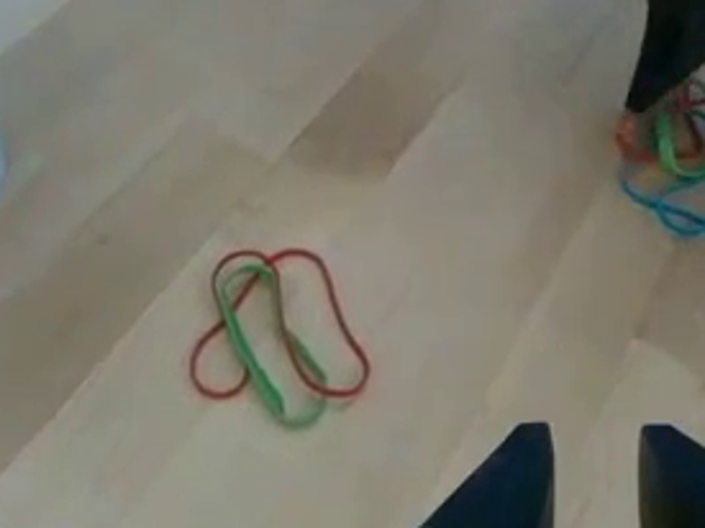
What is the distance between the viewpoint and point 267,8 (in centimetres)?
46.9

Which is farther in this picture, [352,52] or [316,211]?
[352,52]

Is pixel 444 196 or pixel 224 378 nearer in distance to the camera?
pixel 224 378

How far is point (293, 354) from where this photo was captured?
0.36 meters

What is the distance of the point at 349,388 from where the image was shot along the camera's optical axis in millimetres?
348

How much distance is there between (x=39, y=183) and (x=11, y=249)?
0.04 metres

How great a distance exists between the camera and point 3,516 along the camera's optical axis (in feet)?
1.04

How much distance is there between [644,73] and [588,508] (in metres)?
0.22

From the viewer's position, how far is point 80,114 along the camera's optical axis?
42.0 centimetres

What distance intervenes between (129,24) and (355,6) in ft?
0.39

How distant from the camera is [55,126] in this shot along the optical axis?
0.41 metres

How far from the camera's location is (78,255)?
377 millimetres

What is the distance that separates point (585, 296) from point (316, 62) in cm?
18.8

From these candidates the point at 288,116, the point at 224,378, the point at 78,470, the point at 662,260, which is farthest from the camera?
the point at 288,116

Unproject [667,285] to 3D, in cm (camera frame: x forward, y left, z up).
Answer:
(38.5, -15.3, -1.0)

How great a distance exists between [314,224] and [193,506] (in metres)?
0.14

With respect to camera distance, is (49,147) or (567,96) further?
(567,96)

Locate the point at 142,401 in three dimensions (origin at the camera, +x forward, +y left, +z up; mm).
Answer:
(342, 81, -55)

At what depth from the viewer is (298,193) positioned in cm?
40.3

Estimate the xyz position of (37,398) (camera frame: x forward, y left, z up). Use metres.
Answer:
(0.341, 0.120, -0.053)

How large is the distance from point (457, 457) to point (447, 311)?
69mm

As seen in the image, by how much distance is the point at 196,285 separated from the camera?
1.221ft

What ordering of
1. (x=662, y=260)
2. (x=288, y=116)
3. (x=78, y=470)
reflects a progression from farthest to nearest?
(x=288, y=116) → (x=662, y=260) → (x=78, y=470)
